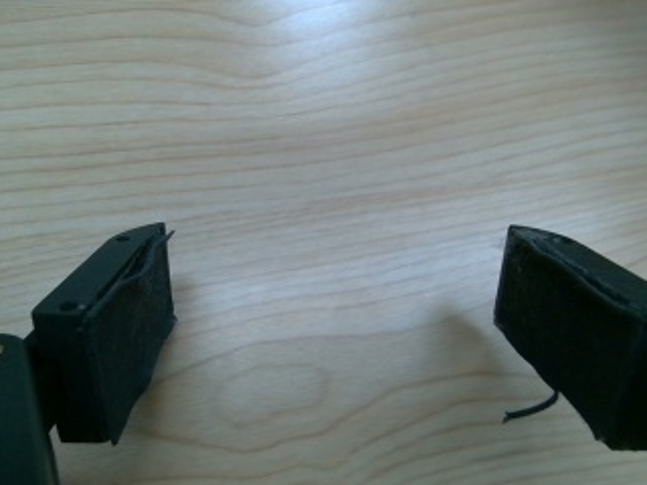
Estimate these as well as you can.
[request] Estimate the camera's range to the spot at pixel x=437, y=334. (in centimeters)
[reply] 12.0 centimeters or so.
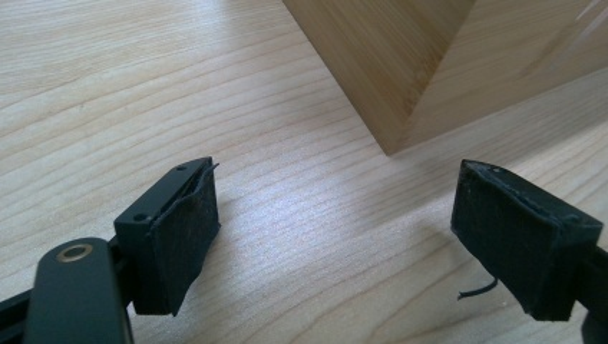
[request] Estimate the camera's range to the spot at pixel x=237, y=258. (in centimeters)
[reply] 10.0 centimeters or so.
